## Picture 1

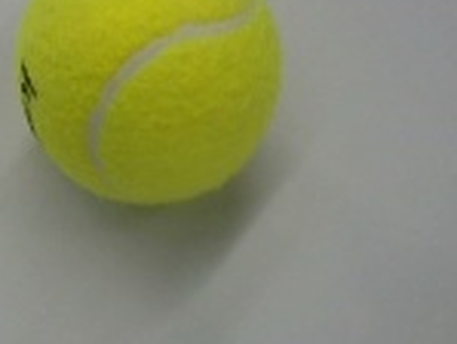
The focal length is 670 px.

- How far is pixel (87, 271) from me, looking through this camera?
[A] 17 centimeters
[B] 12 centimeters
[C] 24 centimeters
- A
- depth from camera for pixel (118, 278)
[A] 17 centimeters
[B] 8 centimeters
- A
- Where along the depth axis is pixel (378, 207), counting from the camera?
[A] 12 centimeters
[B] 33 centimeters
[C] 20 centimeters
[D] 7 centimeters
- C
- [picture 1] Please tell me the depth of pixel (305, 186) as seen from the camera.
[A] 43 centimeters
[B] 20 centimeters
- B
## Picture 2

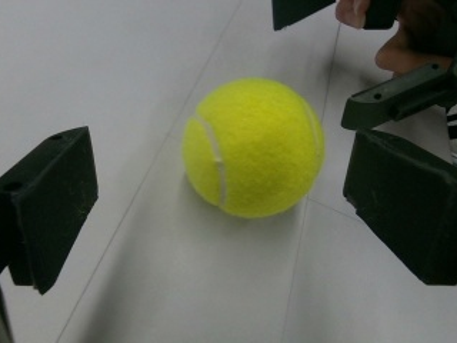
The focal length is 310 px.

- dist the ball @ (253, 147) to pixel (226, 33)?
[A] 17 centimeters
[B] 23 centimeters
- A
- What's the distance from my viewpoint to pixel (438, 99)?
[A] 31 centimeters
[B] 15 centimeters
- B
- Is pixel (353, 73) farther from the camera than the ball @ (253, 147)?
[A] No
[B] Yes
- B
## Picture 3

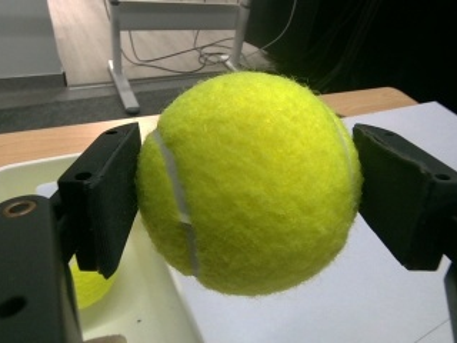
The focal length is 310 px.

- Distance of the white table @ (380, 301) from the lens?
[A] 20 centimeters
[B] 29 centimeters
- B
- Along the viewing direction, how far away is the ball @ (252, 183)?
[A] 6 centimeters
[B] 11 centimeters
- A
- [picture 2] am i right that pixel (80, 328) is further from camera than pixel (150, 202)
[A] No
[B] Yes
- A
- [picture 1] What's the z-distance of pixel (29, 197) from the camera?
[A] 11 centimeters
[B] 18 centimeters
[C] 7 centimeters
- B
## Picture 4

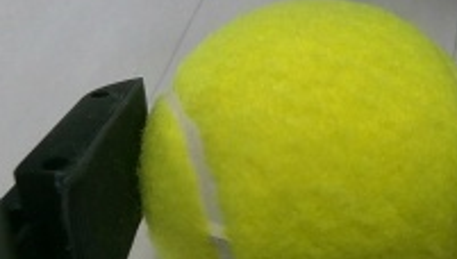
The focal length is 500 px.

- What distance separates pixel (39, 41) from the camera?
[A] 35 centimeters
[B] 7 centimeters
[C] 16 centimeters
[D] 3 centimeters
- C
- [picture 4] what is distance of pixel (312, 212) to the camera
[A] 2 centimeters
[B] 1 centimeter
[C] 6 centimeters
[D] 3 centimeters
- C
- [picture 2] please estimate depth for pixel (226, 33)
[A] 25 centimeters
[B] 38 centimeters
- A
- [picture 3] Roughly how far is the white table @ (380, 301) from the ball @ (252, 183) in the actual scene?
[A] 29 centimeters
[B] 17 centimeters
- A
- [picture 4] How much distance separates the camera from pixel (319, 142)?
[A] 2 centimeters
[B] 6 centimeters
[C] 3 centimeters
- B
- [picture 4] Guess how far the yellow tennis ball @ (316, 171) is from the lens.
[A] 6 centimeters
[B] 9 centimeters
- A
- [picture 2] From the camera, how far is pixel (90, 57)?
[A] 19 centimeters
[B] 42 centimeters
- A
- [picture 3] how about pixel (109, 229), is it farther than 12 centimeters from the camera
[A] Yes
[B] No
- B
